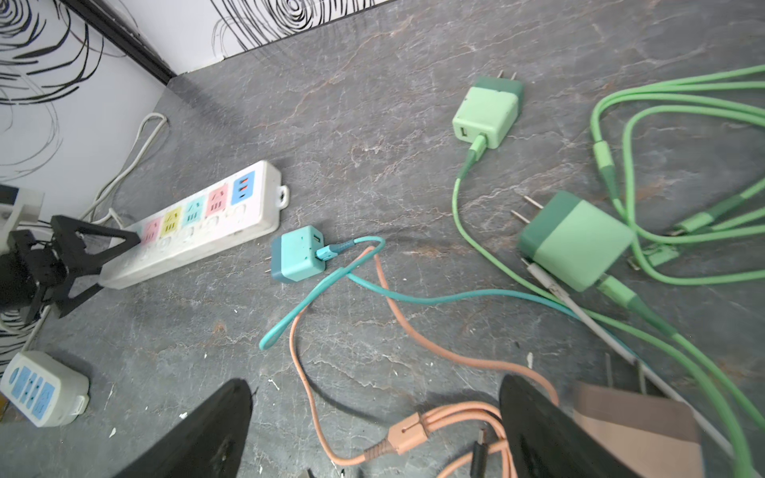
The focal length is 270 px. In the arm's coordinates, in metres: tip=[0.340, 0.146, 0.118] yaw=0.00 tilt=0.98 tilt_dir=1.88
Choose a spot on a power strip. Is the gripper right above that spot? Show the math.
Power strip: pixel (229, 213)
Spot straight below the gripper: (441, 383)
Offset right in the picture ≈ -0.215 m
Offset up in the picture ≈ 0.157 m
Picture right, in the arm's axes = (cos(yaw), sin(yaw)) = (cos(0.00), sin(0.00)) = (1.000, 0.000)
Picture up, in the arm's axes = (-sin(yaw), cos(yaw)) = (0.000, 1.000)
Move = offset right × picture right + offset up × picture up = -0.215 × (1.000, 0.000) + 0.157 × (0.000, 1.000) = (-0.215, 0.157) m
Target = tip + move = (0.340, 0.146) + (-0.215, 0.157) = (0.125, 0.303) m
Distance to move = √((-0.215)² + 0.157²) = 0.266 m
Lined up (within 0.02 m)? 0.266 ≥ 0.02, so no
